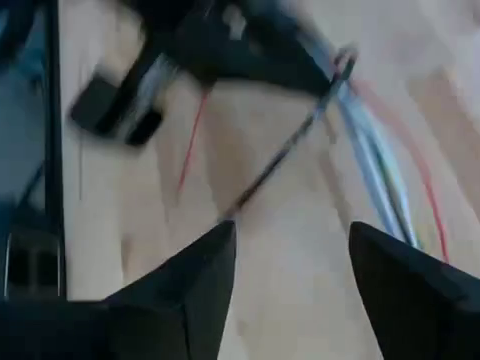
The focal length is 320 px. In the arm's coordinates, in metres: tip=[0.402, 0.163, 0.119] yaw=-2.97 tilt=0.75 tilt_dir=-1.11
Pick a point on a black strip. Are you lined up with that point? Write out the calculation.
Black strip: at (52, 54)
Spot straight below the gripper: (327, 270)
Error right in the picture ≈ -0.303 m
Error up in the picture ≈ 0.248 m
Picture right, in the arm's axes = (cos(yaw), sin(yaw)) = (cos(-2.97), sin(-2.97)) = (-0.985, -0.171)
Picture up, in the arm's axes = (-sin(yaw), cos(yaw)) = (0.171, -0.985)
Move = error right · picture right + error up · picture up = -0.303 · (-0.985, -0.171) + 0.248 · (0.171, -0.985) = (0.341, -0.192) m
New position = tip + move = (0.402, 0.163) + (0.341, -0.192) = (0.743, -0.029) m
Length of the move = √(0.341² + (-0.192)²) = 0.391 m
Lined up (within 0.02 m)? 0.391 ≥ 0.02, so no
